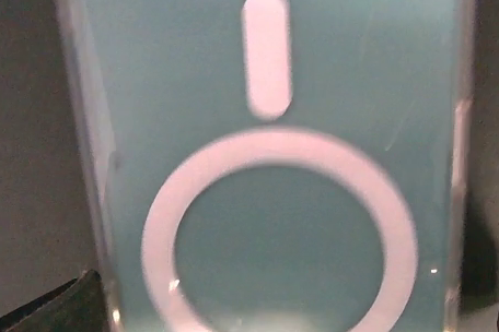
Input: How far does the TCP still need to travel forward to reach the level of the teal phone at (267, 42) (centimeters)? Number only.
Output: 0.6
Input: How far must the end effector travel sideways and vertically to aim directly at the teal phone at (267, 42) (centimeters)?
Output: left by 0.7, up by 5.6
